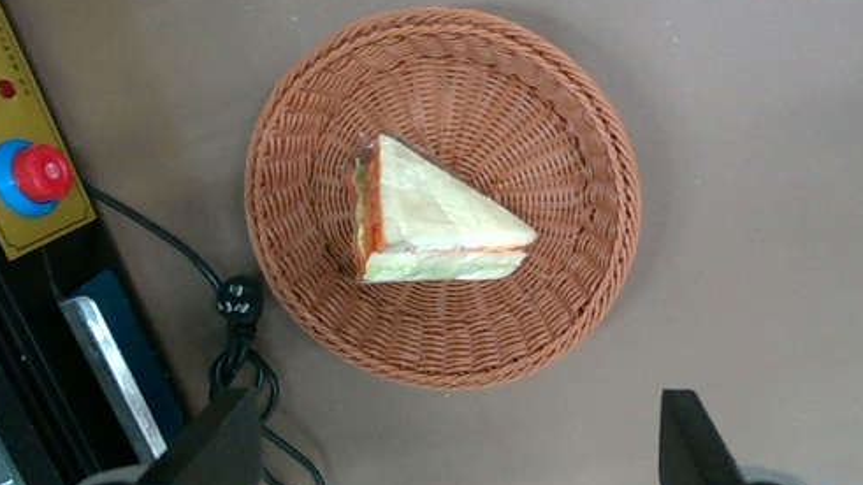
The sandwich sits 0.306 meters from the gripper's fingertips.
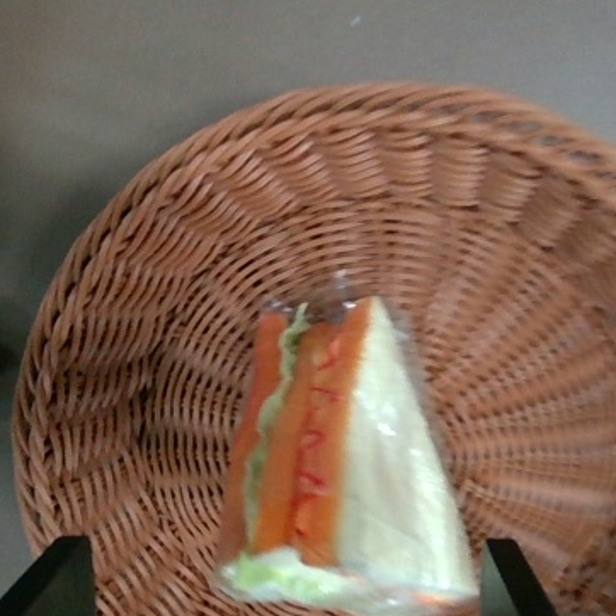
The sandwich sits 0.043 meters from the gripper's fingertips.
